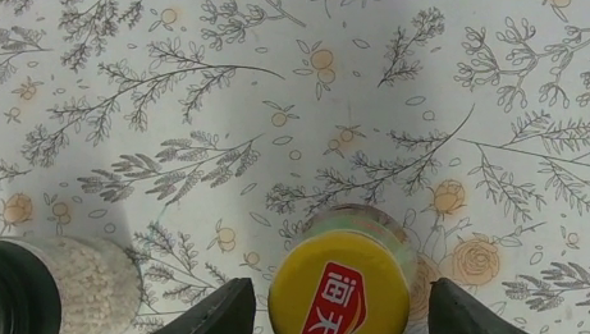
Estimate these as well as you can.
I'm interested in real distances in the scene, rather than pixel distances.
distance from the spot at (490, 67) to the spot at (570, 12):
5.5 centimetres
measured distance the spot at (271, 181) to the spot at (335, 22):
9.9 centimetres
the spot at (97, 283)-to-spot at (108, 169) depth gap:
5.8 centimetres
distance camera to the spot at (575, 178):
30.0 centimetres
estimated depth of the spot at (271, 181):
32.2 centimetres
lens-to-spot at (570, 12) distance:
31.1 centimetres
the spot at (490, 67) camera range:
31.3 centimetres
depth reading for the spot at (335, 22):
32.8 centimetres
